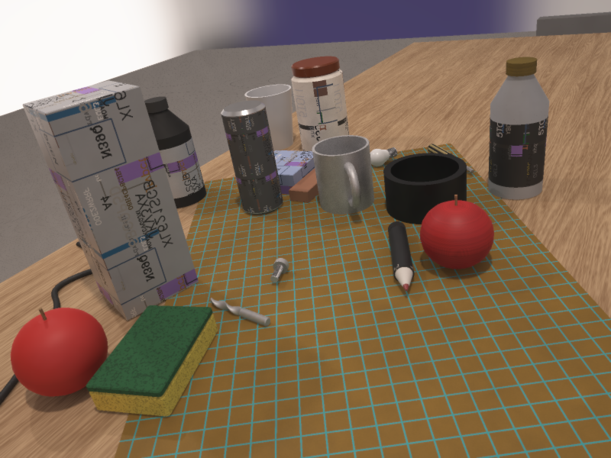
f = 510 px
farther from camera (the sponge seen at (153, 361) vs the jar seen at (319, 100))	The jar
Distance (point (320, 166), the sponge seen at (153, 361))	12 in
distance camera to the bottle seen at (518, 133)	21 in
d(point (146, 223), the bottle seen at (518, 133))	16 in
